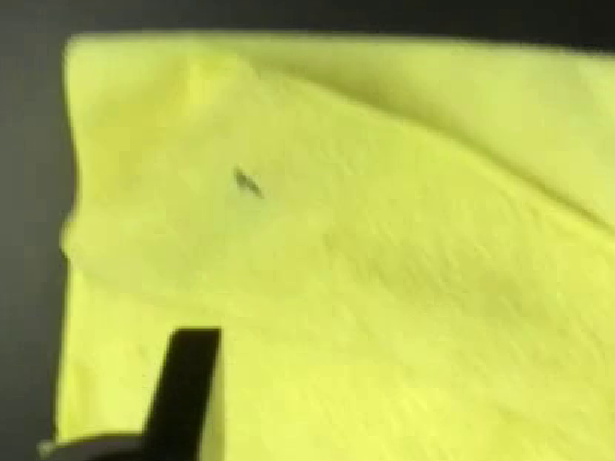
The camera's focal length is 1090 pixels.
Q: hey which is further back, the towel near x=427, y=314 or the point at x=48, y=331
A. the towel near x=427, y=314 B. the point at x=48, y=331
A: B
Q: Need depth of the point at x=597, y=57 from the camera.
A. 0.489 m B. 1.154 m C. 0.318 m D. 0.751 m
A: C
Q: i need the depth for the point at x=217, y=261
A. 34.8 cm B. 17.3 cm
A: A
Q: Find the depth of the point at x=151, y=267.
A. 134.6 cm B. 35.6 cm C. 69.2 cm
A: B
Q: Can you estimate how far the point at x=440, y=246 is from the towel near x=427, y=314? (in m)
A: 0.021 m
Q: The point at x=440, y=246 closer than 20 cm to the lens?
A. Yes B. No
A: B
